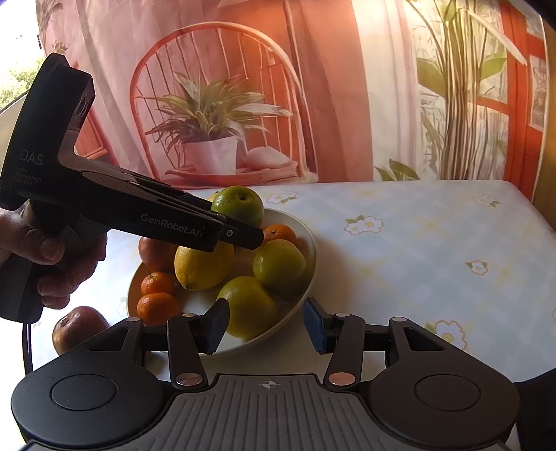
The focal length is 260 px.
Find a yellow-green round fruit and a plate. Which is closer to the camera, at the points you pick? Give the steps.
Yellow-green round fruit: at (253, 312), depth ≈ 17.5 cm
Plate: at (197, 303), depth ≈ 24.1 cm
Comparison: 17.5 < 24.1
Closer: yellow-green round fruit
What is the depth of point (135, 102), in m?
0.49
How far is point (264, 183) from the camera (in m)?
0.53
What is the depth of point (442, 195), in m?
0.30
